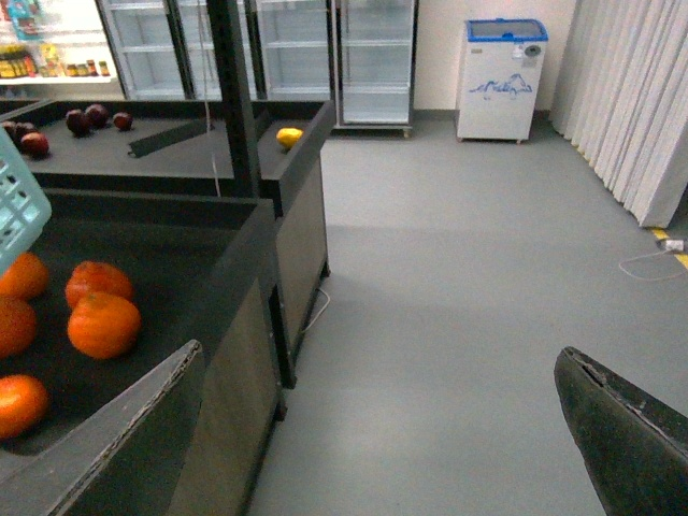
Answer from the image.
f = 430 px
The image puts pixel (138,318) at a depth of 66.0 cm.
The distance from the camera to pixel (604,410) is 8.2 cm.
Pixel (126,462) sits 7.0 cm from the camera.
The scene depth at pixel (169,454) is 8.4 cm.
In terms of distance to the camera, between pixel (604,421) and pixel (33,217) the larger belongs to pixel (33,217).
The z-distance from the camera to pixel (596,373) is 8.7 cm.
